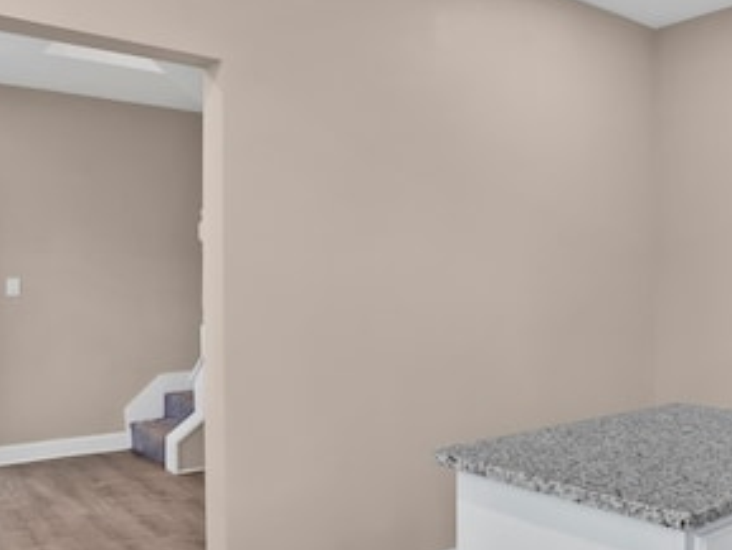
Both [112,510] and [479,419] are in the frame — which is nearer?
[479,419]

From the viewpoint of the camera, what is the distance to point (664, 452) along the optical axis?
1887mm

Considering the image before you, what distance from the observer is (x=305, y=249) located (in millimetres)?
3229

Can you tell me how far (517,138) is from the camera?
3939 millimetres

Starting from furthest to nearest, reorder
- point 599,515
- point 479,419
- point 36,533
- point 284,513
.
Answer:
point 36,533 → point 479,419 → point 284,513 → point 599,515

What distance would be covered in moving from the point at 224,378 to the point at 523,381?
1582mm

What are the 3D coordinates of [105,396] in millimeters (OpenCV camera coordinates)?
(-1980, 951, 6610)

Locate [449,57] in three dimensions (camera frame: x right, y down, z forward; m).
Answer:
(0.40, -0.99, 3.68)

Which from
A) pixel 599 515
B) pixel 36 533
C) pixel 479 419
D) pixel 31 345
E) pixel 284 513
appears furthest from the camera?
pixel 31 345

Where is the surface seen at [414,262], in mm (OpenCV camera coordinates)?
(227, -54, 3553)

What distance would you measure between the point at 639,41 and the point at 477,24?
4.17ft

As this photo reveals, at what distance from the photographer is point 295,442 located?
320 centimetres

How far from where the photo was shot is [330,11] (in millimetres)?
3308

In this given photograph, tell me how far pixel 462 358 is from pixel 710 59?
7.24 feet

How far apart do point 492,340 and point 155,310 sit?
3810 mm

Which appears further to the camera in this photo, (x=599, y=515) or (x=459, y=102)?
(x=459, y=102)

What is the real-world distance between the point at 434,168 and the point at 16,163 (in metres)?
3.95

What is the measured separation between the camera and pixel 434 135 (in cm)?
362

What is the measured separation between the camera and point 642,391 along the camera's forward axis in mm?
4492

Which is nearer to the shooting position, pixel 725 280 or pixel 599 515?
pixel 599 515

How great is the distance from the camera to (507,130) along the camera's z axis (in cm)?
390

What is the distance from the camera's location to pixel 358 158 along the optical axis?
11.1 ft

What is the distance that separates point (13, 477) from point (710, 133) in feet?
16.3
